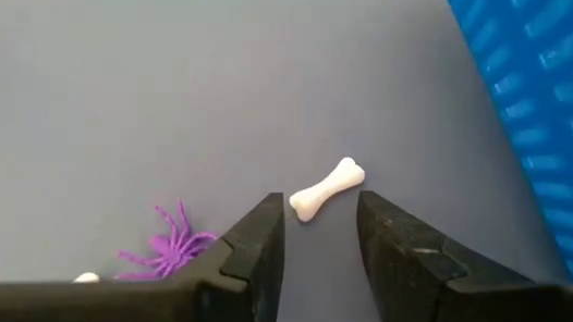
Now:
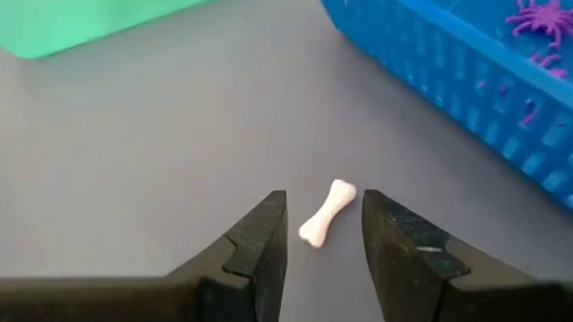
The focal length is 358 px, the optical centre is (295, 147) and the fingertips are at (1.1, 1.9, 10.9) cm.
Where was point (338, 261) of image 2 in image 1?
[329, 239]
